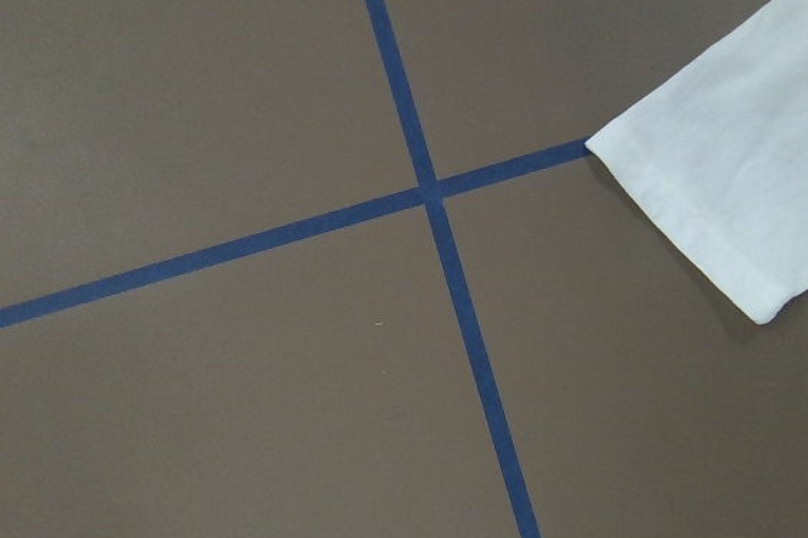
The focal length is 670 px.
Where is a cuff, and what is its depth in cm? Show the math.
Pixel: (692, 235)
Endpoints: (602, 129), (777, 310)
Span in pixels = sqrt((777 - 602)^2 + (310 - 129)^2) = 252 px
Physical span ≈ 12.9 cm
Depth = focal length * physical span / span in pixels = 670 * 12.9 / 252 = 34.3 cm
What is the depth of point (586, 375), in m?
0.343
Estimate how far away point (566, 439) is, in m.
0.342
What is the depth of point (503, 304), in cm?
34.6
